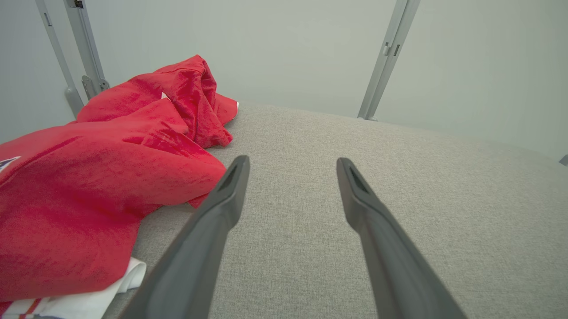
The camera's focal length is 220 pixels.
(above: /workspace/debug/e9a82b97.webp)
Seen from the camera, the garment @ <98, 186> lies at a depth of 145 mm.
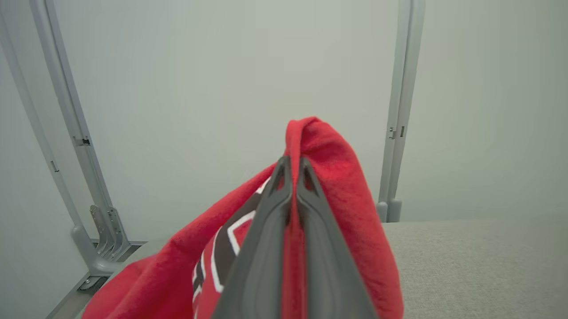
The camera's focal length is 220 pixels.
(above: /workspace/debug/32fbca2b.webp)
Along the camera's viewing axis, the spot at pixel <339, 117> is 618 mm out.
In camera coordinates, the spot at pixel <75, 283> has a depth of 621 mm.
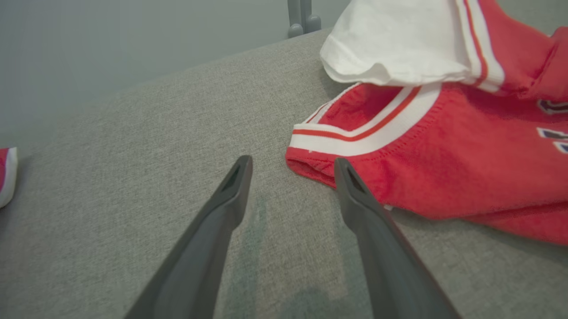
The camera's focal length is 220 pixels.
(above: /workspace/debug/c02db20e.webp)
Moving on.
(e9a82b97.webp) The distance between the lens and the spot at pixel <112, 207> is 163 mm.
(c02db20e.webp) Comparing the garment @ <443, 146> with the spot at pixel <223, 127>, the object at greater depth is the spot at pixel <223, 127>.
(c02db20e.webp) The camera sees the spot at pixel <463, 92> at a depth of 103 mm.
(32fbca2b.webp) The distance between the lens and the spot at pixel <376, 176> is 684 mm.
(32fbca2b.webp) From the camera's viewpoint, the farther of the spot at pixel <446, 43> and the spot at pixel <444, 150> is the spot at pixel <444, 150>.
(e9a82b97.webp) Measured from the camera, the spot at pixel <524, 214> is 281 mm away.
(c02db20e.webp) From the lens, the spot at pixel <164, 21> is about 414 mm away.
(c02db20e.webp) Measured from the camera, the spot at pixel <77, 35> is 378 mm away.
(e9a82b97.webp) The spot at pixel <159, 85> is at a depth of 281 mm.
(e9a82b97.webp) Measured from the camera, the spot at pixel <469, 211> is 270 mm away.
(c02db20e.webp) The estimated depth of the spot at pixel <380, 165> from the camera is 107 mm.
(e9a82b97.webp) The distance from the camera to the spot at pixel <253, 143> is 327 mm.
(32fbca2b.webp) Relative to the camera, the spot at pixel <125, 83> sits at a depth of 581 mm.
